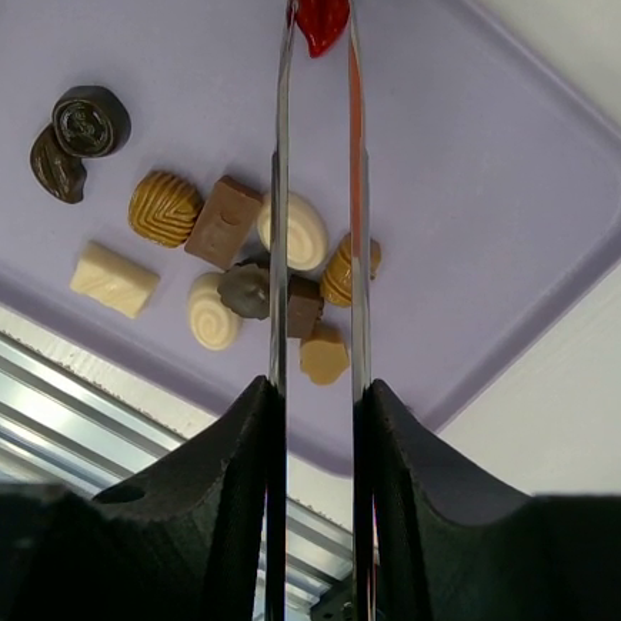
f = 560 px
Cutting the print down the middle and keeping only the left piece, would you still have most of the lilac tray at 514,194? no
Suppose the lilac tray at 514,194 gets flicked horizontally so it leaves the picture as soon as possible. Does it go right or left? right
